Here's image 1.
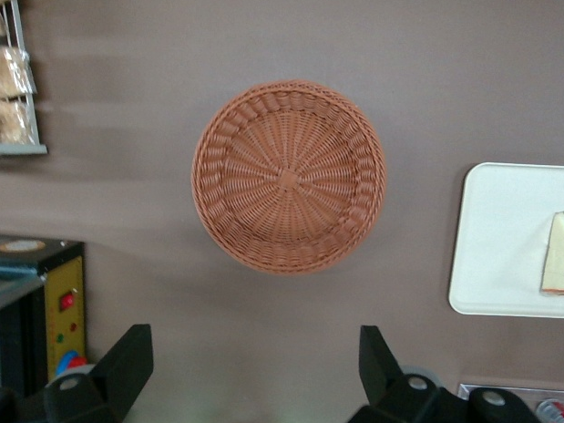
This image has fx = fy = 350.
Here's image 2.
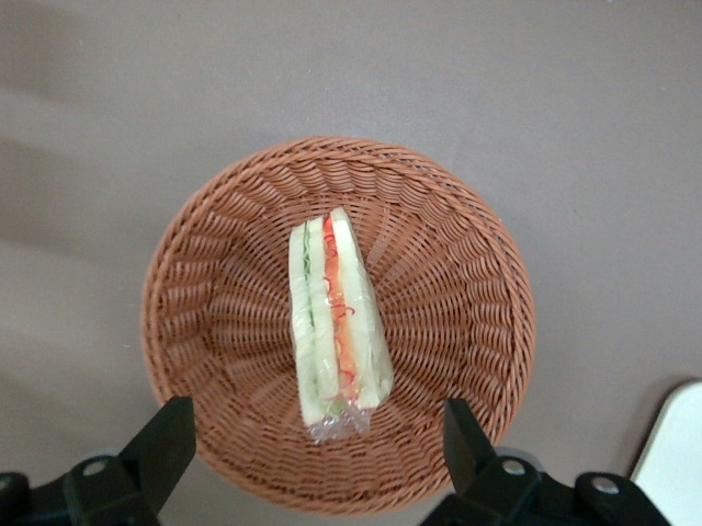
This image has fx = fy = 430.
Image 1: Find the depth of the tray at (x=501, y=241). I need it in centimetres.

Somewhere near 59.9 cm.

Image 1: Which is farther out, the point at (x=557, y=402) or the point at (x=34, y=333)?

It's the point at (x=557, y=402).

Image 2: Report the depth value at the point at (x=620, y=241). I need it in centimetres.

Somewhere near 34.9 cm.

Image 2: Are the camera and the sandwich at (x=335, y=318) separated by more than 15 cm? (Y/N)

Y.

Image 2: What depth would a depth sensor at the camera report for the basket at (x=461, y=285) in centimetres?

Depth: 34.7 cm.

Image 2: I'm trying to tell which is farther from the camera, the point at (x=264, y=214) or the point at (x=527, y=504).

The point at (x=264, y=214) is the farther one.

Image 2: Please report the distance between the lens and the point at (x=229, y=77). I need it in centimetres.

Maybe 33.9 cm.

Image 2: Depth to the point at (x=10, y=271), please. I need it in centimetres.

Somewhere near 37.1 cm.

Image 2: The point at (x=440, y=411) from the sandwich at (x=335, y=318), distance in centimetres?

Around 15.1 cm, point to point.

